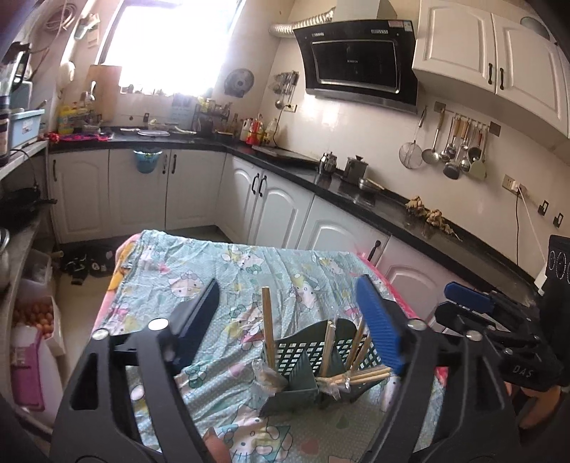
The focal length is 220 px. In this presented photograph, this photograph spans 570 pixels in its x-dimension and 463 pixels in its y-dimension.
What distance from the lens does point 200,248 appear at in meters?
0.582

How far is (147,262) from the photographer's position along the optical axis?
45.4cm

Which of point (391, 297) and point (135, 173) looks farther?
point (135, 173)

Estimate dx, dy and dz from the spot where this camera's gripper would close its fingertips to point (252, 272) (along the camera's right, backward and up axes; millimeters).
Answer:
(-83, -424, -83)

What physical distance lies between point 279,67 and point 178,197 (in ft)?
5.187

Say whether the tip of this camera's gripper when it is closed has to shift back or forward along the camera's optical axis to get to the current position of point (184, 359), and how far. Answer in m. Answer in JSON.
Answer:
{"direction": "back", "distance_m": 0.057}

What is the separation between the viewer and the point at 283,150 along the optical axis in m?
1.732

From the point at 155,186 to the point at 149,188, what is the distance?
0.045 metres

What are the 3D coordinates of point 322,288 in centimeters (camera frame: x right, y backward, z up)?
(10.0, -56.4, -16.3)

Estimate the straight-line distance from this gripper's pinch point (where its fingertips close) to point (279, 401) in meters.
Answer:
0.201

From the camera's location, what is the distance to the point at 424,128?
100.2 cm

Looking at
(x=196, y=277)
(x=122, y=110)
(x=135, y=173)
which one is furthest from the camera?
(x=122, y=110)

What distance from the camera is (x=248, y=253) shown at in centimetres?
63.0

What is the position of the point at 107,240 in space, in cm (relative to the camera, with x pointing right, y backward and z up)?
(-118.3, -111.1, -8.8)

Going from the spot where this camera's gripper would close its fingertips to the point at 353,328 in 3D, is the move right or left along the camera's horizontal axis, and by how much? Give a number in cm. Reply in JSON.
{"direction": "right", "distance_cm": 9.8}

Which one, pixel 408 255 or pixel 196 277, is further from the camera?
pixel 408 255

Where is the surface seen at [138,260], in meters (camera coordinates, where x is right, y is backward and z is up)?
(-0.361, -0.449, -0.082)

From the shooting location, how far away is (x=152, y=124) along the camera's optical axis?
1.288 metres

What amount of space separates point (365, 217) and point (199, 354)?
2.321 feet

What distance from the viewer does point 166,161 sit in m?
1.186

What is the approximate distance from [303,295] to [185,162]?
118.7 centimetres

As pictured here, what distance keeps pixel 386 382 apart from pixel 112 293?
586 millimetres

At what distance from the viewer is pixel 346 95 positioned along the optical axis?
1.260 meters

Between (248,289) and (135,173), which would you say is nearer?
(248,289)

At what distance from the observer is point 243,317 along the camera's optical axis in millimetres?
412

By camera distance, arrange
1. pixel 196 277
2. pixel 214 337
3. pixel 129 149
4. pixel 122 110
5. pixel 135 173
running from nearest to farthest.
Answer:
pixel 214 337 → pixel 196 277 → pixel 129 149 → pixel 135 173 → pixel 122 110

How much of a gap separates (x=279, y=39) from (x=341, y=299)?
244.4 cm
